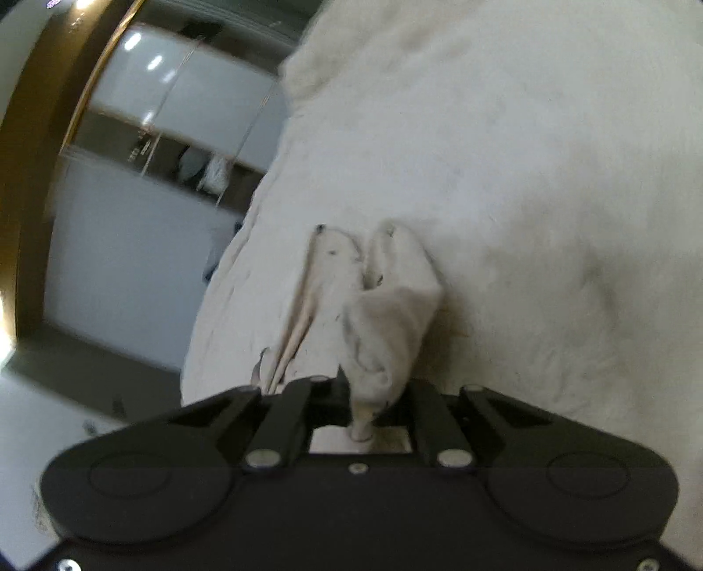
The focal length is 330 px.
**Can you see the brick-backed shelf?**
No

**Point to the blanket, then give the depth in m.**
(549, 176), 0.13 metres

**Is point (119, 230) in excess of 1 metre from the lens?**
Yes

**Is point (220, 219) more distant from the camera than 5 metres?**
No

